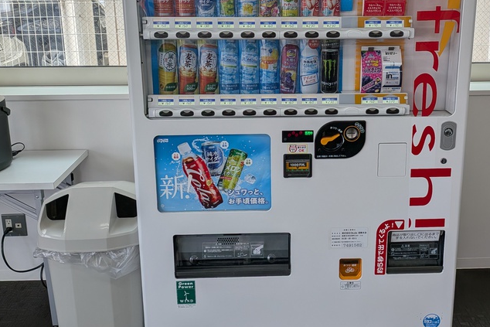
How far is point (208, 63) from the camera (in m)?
1.848
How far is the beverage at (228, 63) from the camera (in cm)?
188.1
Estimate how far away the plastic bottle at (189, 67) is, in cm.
187.6
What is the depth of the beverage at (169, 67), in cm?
187.3
